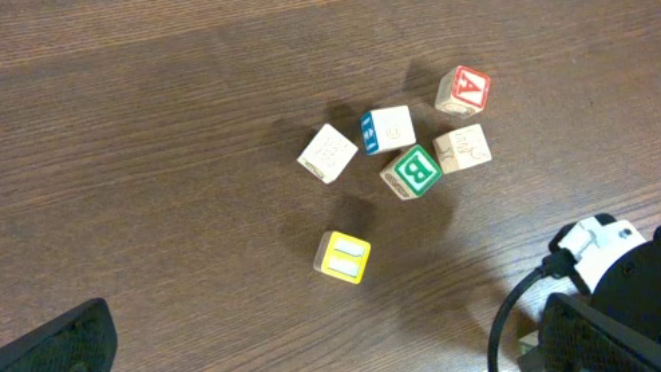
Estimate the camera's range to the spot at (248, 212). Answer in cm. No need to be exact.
Its depth is about 33 cm.
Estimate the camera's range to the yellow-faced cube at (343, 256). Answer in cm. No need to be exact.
Its depth is about 31 cm.
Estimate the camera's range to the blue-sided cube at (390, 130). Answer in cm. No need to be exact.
Its depth is about 33 cm.
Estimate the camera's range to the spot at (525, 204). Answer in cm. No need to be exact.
Its depth is about 38 cm.
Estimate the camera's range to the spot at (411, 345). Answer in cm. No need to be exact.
Its depth is about 34 cm.
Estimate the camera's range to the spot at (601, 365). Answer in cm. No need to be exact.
Its depth is about 8 cm.
